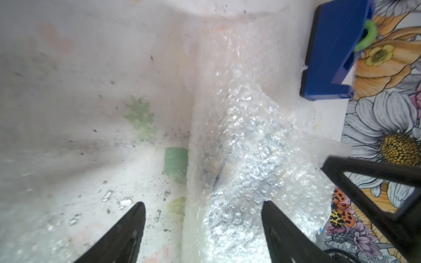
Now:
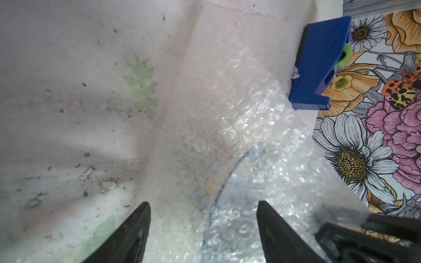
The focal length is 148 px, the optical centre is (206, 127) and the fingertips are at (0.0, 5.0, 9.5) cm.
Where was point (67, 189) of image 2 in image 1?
[94, 209]
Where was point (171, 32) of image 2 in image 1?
[160, 68]
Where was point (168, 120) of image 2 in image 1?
[168, 142]
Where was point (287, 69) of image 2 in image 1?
[291, 64]
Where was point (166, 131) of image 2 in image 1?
[168, 151]
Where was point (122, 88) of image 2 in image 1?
[125, 126]
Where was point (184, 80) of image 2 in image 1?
[178, 104]
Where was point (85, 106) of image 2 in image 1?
[98, 146]
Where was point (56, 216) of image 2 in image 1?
[90, 229]
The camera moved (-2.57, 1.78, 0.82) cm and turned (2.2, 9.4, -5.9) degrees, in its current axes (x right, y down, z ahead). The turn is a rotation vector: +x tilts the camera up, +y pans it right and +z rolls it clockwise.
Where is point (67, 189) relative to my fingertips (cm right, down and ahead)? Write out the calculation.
In image 1: (94, 209)
Lens distortion: small
Without the rotation = (94, 209) rotated by (-2.2, -9.4, 5.9) degrees = (36, 215)
Shift in x = 36 - 67 = -31 px
Pixels from centre = 36 - 206 = -170 px
Depth = (focal length * move right - pixels from centre * move ahead) / shift = (148 * (-2.57) - (-170) * 0.82) / (-31) = (-380.36 - (-139.4)) / (-31) = -240.96 / (-31) = 7.8 cm
Right of the camera ≈ -7.3 cm
Down from the camera ≈ 3.0 cm
Offset = (right, down, depth) - fingertips = (-7.3, 3.0, 7.8) - (0.0, 5.0, 9.5) = (-7.3, -2.0, -1.7) cm
Would the fingertips close on that exact spot? no
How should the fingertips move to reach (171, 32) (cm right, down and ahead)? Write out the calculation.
In image 1: (160, 68)
Lens distortion: small
Without the rotation = (160, 68) rotated by (-2.2, -9.4, 5.9) degrees = (139, 65)
Shift in y = 65 - 32 = 33 px
Pixels from centre = 65 - 127 = -62 px
Depth = (focal length * move down - pixels from centre * move ahead) / shift = (148 * 1.78 - (-62) * 0.82) / 33 = (263.44 - (-50.84)) / 33 = 314.28 / 33 = 9.5 cm
Right of the camera ≈ -2.3 cm
Down from the camera ≈ -5.8 cm
Offset = (right, down, depth) - fingertips = (-2.3, -5.8, 9.5) - (0.0, 5.0, 9.5) = (-2.3, -10.8, 0.0) cm
Would the fingertips close on that exact spot? no
